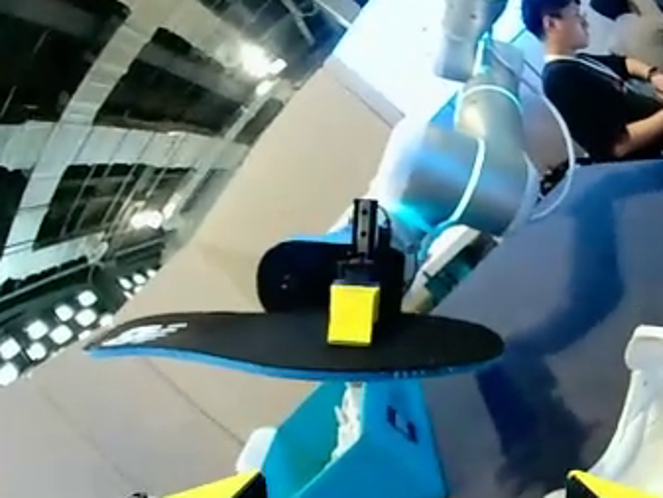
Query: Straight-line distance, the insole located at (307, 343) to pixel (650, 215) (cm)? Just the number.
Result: 58.2
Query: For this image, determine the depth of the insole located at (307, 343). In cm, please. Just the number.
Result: 21.3
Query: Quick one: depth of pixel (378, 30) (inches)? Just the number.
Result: 74.2
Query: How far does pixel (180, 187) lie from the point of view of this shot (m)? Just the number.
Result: 7.382
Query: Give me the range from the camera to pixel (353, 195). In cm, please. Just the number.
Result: 250.9
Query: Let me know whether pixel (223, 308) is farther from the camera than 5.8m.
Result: no
